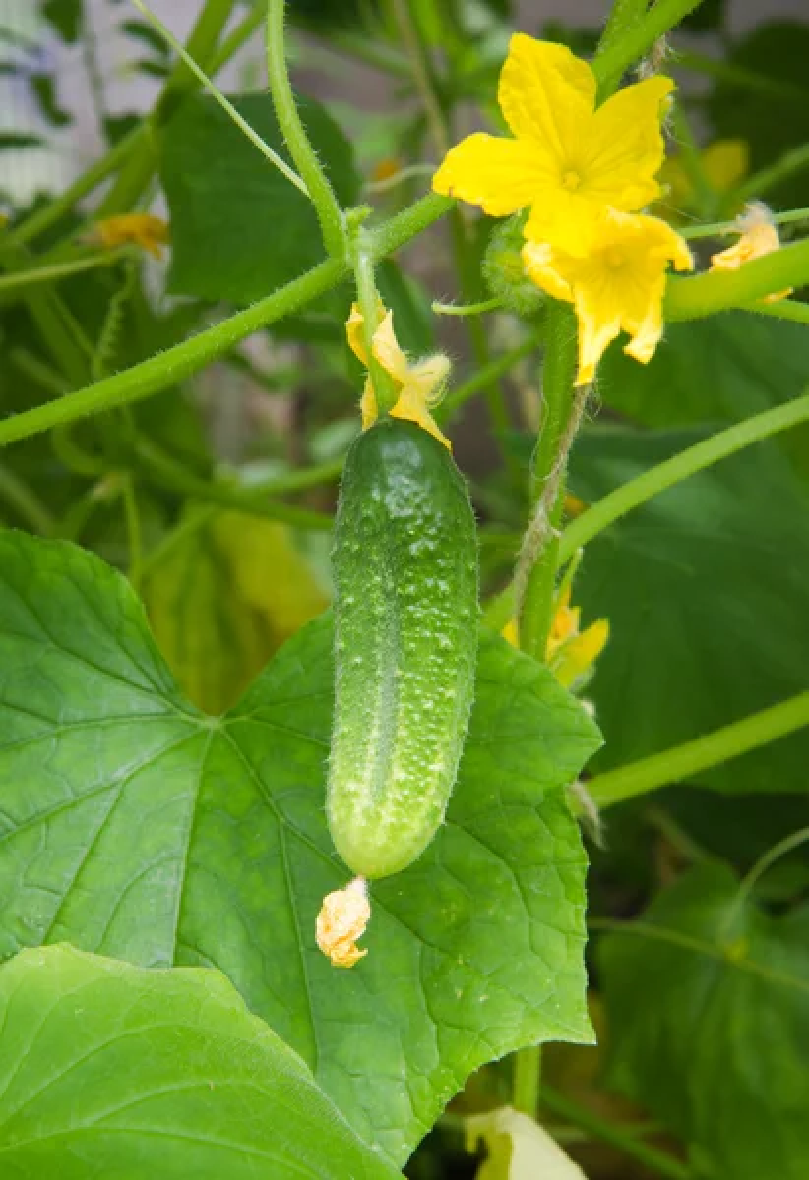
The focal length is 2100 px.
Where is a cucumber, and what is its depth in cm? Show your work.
Position in the image: (398, 646)
Opposite edges: (386, 874), (410, 425)
Span in pixels = √((410 − 386)² + (874 − 425)²) = 450 px
Real span ≈ 9.5 cm
Distance = focal length × real span ÷ span in pixels = 2100 × 9.5 ÷ 450 = 44.3 cm
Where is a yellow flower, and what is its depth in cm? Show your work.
Position in the image: (561, 146)
Opposite edges: (434, 187), (660, 115)
Span in pixels = √((660 − 434)² + (187 − 115)²) = 237 px
Real span ≈ 5.0 cm
Distance = focal length × real span ÷ span in pixels = 2100 × 5.0 ÷ 237 = 44.3 cm
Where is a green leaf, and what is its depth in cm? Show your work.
Position in the image: (243, 199)
Opposite edges: (219, 297), (266, 99)
Span in pixels = √((266 − 219)² + (297 − 99)²) = 204 px
Real span ≈ 6.1 cm
Distance = focal length × real span ÷ span in pixels = 2100 × 6.1 ÷ 204 = 62.8 cm
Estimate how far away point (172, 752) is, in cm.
50.5
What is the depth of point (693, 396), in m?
0.77
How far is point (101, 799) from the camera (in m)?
0.49
